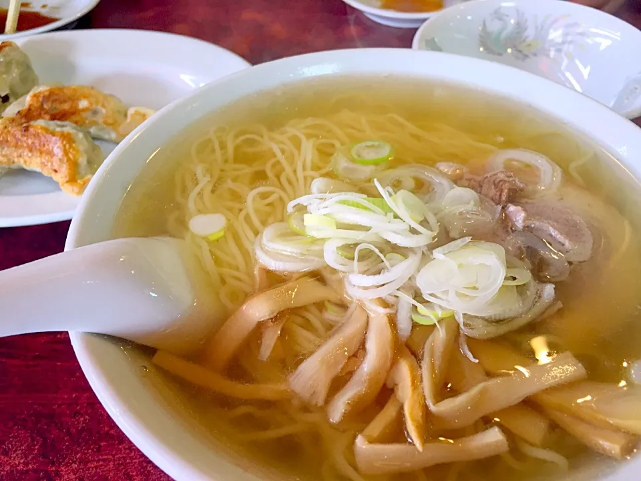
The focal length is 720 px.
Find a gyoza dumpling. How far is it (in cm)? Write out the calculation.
Position in the image: (80, 109)
Endpoints: (16, 101), (148, 117)
Size in pixels = √((148 - 16)² + (117 - 101)²) = 133 px
Actual size ≈ 7.0 cm
Distance from the camera = focal length · actual size / size in pixels = 720 · 7.0 / 133 = 37.9 cm
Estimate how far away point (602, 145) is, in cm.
30.3
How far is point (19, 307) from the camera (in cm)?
20.6
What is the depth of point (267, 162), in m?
0.323
